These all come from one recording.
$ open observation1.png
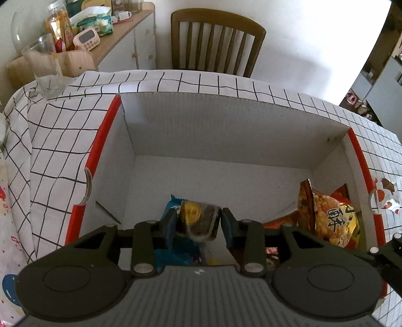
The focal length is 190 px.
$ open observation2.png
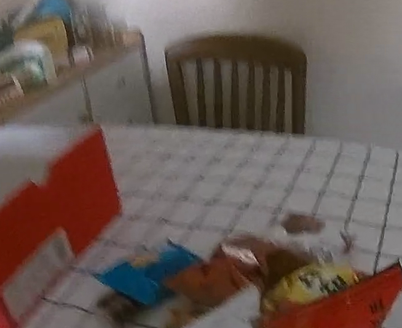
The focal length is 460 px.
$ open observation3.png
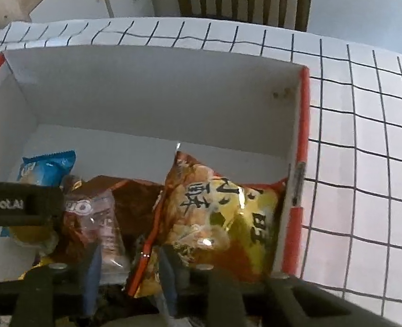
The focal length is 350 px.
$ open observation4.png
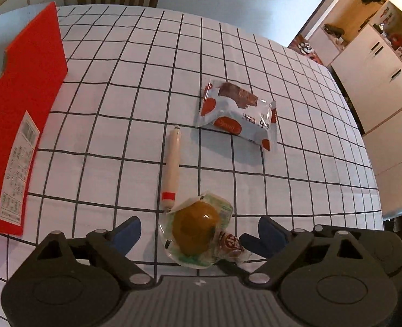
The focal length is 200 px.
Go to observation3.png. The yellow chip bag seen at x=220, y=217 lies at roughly 7.3 inches from the camera.
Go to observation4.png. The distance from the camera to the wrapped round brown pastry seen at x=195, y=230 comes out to 5.6 inches.
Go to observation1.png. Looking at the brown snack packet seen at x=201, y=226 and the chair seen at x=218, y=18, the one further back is the chair.
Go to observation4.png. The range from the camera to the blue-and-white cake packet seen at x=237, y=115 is 8.1 inches.
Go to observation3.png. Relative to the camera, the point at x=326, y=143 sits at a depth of 12.7 inches.
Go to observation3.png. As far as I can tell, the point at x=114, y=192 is 9.2 inches from the camera.
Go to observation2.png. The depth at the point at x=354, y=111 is 47.3 inches.
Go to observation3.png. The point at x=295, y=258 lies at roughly 6.1 inches from the camera.
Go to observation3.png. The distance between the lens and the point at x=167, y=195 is 8.2 inches.
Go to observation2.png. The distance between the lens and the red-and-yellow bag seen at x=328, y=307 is 10.0 inches.
